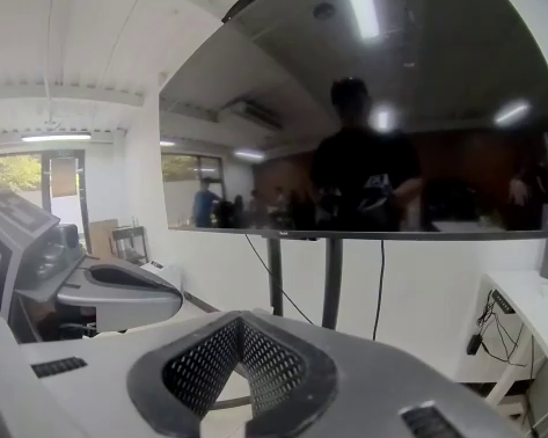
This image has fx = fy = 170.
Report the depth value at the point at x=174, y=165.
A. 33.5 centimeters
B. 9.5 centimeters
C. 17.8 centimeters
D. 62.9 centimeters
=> D.
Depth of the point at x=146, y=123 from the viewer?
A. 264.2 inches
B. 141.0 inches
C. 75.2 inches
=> C.
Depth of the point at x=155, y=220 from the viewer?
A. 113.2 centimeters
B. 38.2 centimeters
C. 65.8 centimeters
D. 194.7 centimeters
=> D.
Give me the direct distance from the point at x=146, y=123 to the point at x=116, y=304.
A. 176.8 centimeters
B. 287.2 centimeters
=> B.
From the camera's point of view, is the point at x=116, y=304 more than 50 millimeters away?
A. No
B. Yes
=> B.
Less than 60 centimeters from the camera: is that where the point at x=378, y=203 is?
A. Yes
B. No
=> A.
